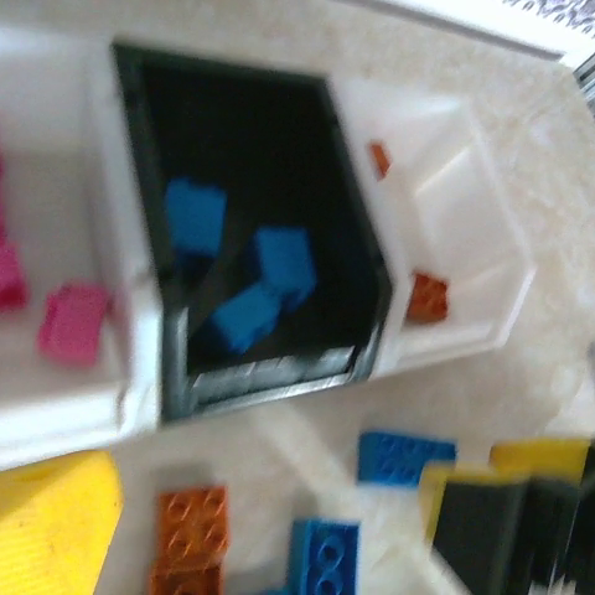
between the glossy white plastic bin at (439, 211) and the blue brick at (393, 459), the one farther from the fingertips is the glossy white plastic bin.
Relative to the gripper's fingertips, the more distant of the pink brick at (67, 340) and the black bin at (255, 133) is the black bin.
